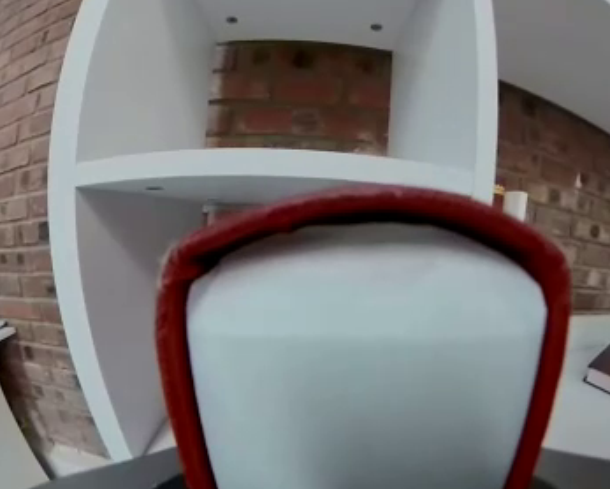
**Verify: the point at x=472, y=155 has smaller depth from the camera than the point at x=595, y=329. True or false?**
true

**Do you think the point at x=123, y=454 or the point at x=568, y=224 is closer to the camera?**
the point at x=123, y=454

**In terms of distance from the camera, does the point at x=464, y=115 exceed the point at x=217, y=71? True or false?**
false

**The point at x=596, y=310 closer than 970mm to the lens? True or false?**
true

